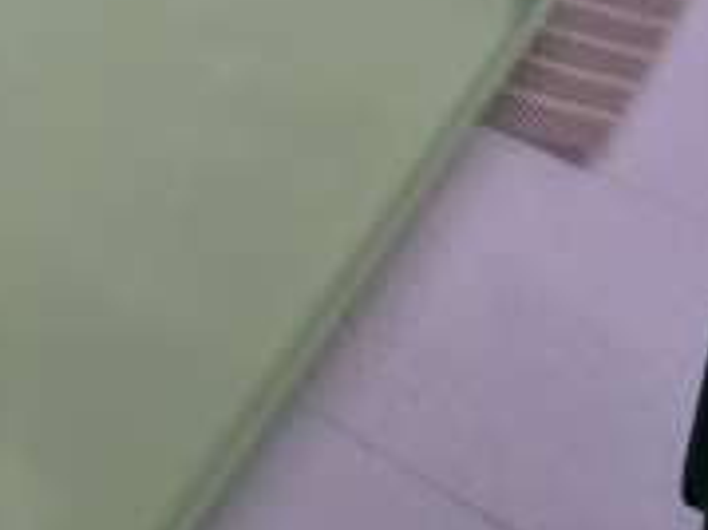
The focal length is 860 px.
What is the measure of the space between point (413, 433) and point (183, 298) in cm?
6.0

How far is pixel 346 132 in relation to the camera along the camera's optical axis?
228mm

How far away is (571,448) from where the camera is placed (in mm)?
192

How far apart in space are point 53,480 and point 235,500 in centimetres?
3.9

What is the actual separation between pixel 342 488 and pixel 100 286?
7.3 cm

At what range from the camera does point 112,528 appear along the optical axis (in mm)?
172

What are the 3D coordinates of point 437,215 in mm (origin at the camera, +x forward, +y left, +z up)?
(220, -19, 12)

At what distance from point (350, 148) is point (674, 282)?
81mm

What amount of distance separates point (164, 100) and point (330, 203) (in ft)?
0.182

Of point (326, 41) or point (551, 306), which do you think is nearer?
point (551, 306)

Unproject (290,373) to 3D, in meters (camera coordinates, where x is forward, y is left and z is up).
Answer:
(0.186, 0.014, -0.023)

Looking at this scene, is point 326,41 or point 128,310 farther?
point 326,41

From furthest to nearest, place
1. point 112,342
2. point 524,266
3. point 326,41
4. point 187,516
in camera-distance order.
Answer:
point 326,41 > point 524,266 > point 112,342 > point 187,516

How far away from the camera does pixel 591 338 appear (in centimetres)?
20.6

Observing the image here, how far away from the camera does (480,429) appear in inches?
7.58

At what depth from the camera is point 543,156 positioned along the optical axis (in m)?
0.231

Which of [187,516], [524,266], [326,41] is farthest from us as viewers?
[326,41]

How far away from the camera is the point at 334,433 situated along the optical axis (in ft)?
0.620

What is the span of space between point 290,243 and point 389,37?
0.234 ft

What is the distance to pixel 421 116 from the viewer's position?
0.231 m

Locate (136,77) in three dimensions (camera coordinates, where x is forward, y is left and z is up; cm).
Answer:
(23.4, 6.0, 5.2)

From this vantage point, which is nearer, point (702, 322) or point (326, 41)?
point (702, 322)

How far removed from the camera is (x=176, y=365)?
191 millimetres
